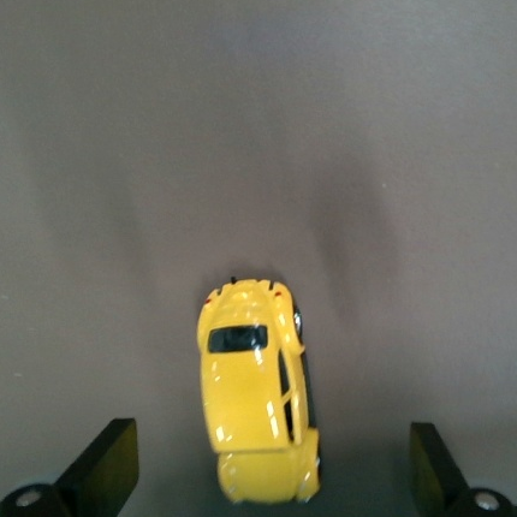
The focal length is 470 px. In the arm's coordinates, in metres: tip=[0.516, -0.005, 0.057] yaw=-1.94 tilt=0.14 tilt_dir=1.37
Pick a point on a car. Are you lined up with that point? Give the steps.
Car: at (259, 416)
Spot straight below the gripper: (292, 395)
Offset right in the picture ≈ -0.013 m
Offset up in the picture ≈ -0.007 m
Picture right, in the arm's axes = (cos(yaw), sin(yaw)) = (cos(-1.94), sin(-1.94)) = (-0.361, -0.933)
Picture up, in the arm's axes = (-sin(yaw), cos(yaw)) = (0.933, -0.361)
Move = offset right × picture right + offset up × picture up = -0.013 × (-0.361, -0.933) + (-0.007) × (0.933, -0.361) = (-0.002, 0.015) m
New position = tip + move = (0.516, -0.005) + (-0.002, 0.015) = (0.514, 0.010) m
Length of the move = √((-0.002)² + 0.015²) = 0.015 m
Lined up (within 0.02 m)? 0.015 < 0.02, so yes
